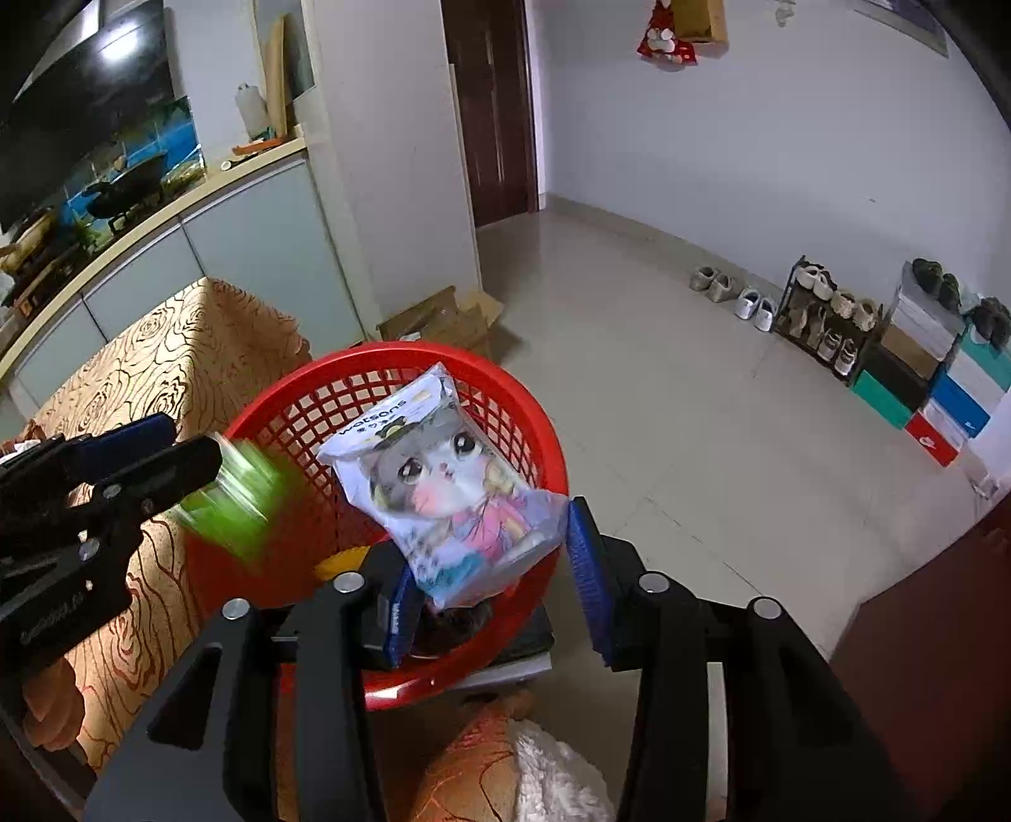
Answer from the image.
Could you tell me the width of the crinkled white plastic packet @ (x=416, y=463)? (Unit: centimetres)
about 3 centimetres

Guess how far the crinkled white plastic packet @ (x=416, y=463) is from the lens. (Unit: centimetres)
about 10 centimetres

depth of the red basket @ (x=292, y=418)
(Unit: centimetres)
about 23 centimetres

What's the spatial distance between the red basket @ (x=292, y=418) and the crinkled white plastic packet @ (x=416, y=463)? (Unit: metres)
about 0.18 metres

